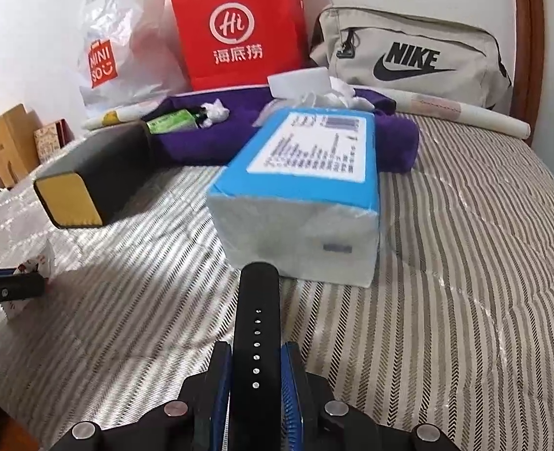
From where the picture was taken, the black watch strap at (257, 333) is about 12.8cm away.
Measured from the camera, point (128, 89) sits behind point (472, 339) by 38.8cm.
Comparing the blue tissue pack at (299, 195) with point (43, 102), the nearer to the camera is the blue tissue pack at (299, 195).
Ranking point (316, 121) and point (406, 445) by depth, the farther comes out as point (316, 121).
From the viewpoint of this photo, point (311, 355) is 14.1cm away.
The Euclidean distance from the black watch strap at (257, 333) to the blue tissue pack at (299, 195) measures 6.6cm.
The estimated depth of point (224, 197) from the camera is 15.3cm.
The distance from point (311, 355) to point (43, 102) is 112.8cm.
